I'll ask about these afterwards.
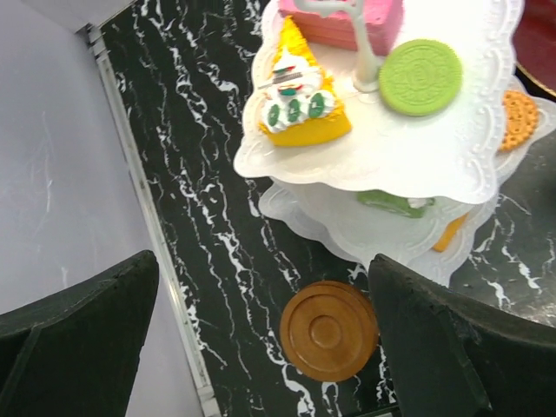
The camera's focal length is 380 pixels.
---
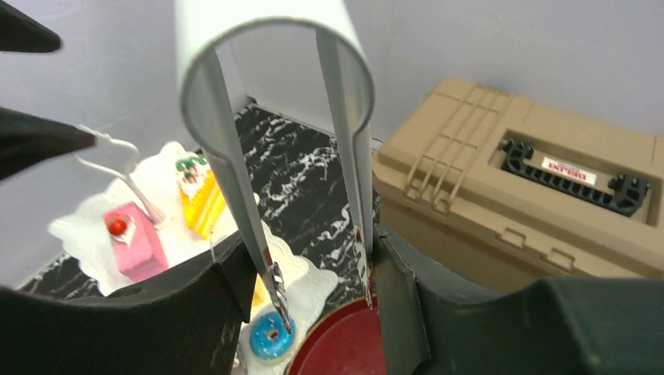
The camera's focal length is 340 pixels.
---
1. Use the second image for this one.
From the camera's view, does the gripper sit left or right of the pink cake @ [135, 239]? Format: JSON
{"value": "right"}
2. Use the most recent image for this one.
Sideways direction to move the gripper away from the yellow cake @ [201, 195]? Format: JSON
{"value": "right"}
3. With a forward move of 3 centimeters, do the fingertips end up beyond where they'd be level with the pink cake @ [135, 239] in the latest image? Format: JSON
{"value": false}
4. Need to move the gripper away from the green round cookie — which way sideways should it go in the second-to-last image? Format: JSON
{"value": "left"}
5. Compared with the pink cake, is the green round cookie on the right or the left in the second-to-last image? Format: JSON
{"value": "right"}
